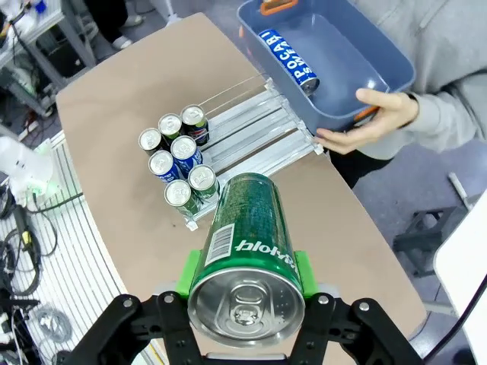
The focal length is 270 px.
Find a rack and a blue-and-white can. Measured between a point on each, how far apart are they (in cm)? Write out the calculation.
Rack: pixel (259, 136), depth ~ 68.2 cm
Blue-and-white can: pixel (186, 153), depth ~ 52.8 cm
Offset in the image plane ~ 16.5 cm
Depth offset = 68.2 - 52.8 = 15.4 cm
Distance = sqrt(offset in the image plane**2 + depth offset**2) = sqrt(16.5**2 + 15.4**2) = 22.6 cm
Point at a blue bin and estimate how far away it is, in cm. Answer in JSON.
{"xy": [347, 51], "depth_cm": 47.1}
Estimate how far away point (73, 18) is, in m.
1.655
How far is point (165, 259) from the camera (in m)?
0.614
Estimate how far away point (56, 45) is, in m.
1.653
